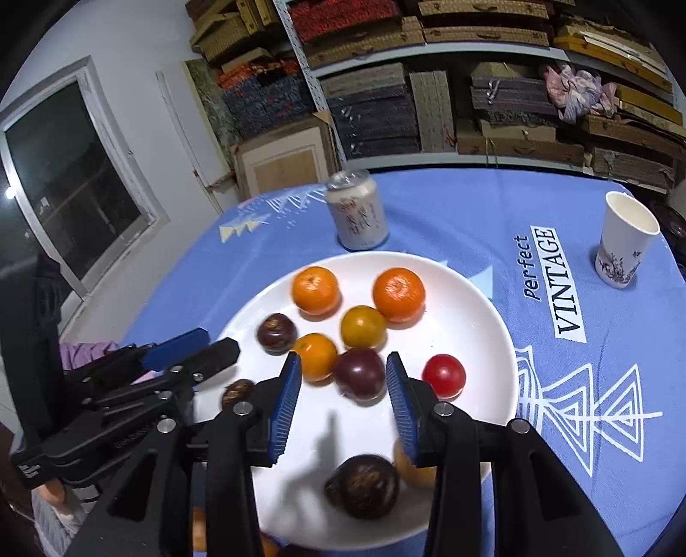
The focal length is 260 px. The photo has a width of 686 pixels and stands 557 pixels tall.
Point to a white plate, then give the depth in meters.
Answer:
[479,326], 0.184 meters

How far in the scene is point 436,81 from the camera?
31.79 inches

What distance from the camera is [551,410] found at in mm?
134

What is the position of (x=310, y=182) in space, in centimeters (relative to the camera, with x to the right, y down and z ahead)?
(-17.2, -55.6, 124.0)

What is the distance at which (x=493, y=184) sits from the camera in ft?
1.16

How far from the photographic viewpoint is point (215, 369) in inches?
5.51

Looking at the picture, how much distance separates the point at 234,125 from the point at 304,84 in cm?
57.1

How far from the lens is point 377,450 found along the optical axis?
160 millimetres

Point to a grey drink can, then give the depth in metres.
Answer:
[357,212], 0.292 metres

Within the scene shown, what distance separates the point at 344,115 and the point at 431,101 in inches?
16.80

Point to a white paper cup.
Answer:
(624, 241)

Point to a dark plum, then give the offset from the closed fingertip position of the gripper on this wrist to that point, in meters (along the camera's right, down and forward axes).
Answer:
[359, 373], offset (0.009, 0.017, 0.042)

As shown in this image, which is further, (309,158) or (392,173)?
(309,158)

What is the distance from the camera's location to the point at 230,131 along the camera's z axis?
4.282 feet

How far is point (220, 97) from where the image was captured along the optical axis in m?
1.16

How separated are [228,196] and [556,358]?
1.68 metres

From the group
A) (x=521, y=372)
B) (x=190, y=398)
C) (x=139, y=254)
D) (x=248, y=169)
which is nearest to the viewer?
(x=190, y=398)

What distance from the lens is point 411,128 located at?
101.8 cm

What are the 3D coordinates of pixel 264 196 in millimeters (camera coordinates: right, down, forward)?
(-194, -234, 586)

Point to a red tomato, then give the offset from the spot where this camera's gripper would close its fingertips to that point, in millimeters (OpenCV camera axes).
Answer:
[444, 375], offset (65, 18, 31)

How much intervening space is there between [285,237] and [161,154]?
3.980 ft

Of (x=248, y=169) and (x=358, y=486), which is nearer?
(x=358, y=486)
